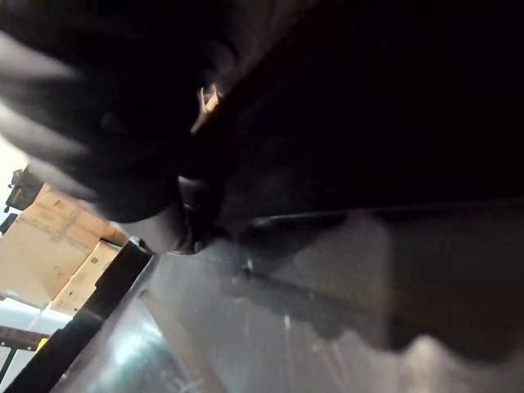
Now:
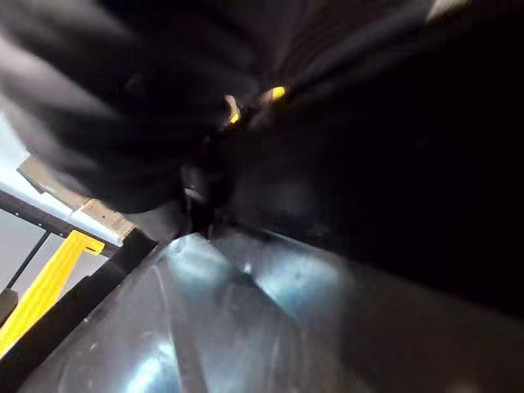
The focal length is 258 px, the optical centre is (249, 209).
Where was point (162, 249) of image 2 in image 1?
on the gripper
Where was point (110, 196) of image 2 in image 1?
on the gripper
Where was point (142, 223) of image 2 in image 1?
on the gripper
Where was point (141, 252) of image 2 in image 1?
on the gripper
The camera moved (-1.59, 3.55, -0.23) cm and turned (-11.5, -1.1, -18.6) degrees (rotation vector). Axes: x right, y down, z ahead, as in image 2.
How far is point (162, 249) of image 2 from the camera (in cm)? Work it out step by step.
Same point in image 1: it moves with the camera, so can't triangulate
Estimated depth ≈ 10.3 cm
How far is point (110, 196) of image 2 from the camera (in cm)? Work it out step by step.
Same point in image 1: it moves with the camera, so can't triangulate
Estimated depth ≈ 6.9 cm
